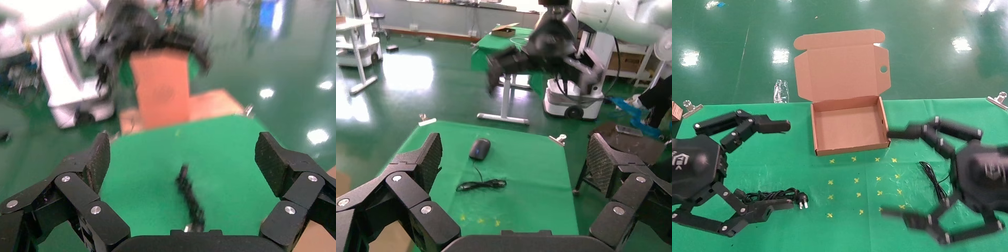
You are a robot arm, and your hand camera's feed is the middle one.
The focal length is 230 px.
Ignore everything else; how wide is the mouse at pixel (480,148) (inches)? 2.0
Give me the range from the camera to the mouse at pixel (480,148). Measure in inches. 26.9
